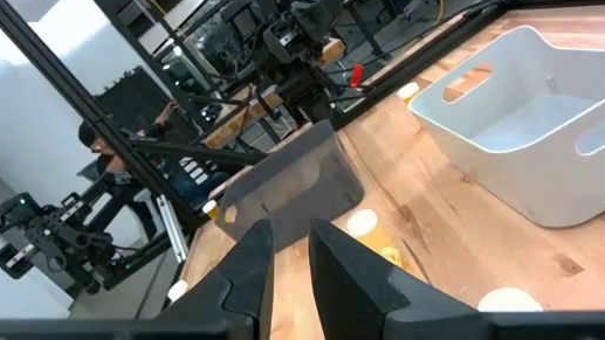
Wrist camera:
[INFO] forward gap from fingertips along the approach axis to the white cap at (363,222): 191 mm
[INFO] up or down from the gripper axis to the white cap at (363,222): down
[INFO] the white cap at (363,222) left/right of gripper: right
